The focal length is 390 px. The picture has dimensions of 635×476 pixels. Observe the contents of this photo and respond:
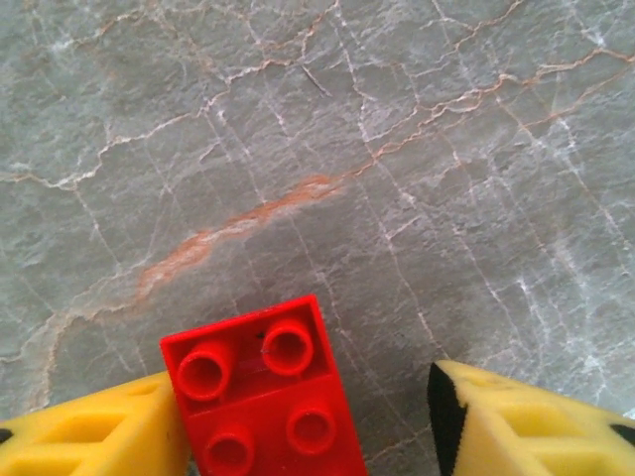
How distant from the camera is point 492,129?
0.10m

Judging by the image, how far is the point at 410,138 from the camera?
0.10 m

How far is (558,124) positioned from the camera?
9.7 centimetres

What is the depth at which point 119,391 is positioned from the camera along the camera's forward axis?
0.08m

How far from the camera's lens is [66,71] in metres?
0.09

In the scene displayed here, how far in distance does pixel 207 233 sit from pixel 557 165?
0.09 metres

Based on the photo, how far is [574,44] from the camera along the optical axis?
0.316ft

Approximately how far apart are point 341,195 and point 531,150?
4.9cm

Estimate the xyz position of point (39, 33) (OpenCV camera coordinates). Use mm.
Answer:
(-64, -48, 91)

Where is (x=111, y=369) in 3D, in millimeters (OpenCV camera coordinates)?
(-48, 31, 93)

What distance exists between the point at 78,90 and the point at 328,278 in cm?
7.4

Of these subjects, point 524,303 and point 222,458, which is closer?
point 222,458

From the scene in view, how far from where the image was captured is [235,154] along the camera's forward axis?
9.3 centimetres

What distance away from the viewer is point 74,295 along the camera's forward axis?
3.63 inches

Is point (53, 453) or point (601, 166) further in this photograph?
point (601, 166)
